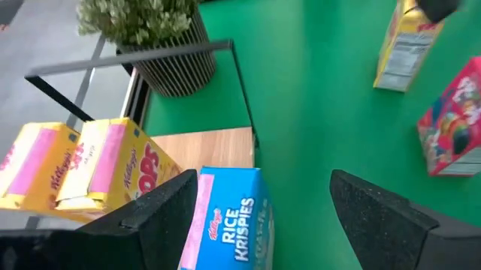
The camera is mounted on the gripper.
The lateral shift required before the jaws line up with the yellow box at pixel (411, 34) is 177mm right.
The lateral shift required before the jaws line up with the potted plant at pixel (144, 25) is 129mm left.
On the wrist cam picture, the potted plant at pixel (144, 25) is away from where the fingers aim, vertically, by 83mm up.
The vertical component of the yellow box at pixel (411, 34)'s offset from the gripper axis, in the wrist image, is 71mm up.
Measured along the approach axis, the fingertips are short of the yellow box at pixel (411, 34) by 195mm.
Looking down the gripper's axis, the fingertips are behind the potted plant at pixel (144, 25) by 223mm.
